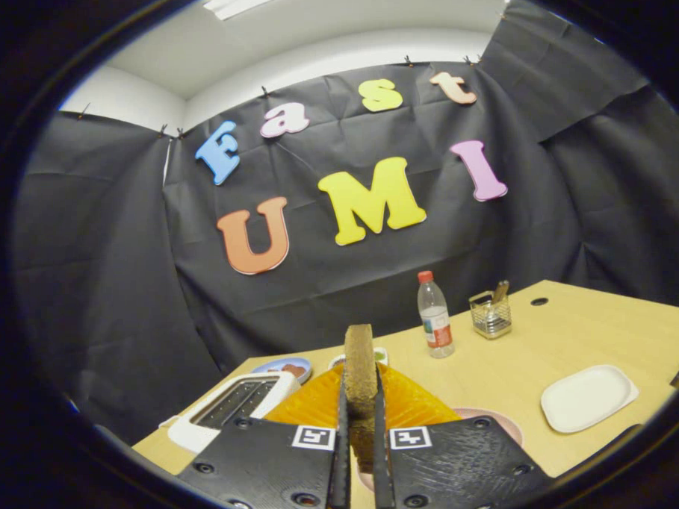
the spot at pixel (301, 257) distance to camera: 91.8 cm.
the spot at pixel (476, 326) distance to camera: 54.5 cm.
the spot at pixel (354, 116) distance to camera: 90.6 cm.
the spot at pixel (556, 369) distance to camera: 23.4 cm.
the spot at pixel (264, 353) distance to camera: 90.9 cm.
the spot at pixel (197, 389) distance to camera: 70.6 cm.
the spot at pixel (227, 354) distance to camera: 89.9 cm.
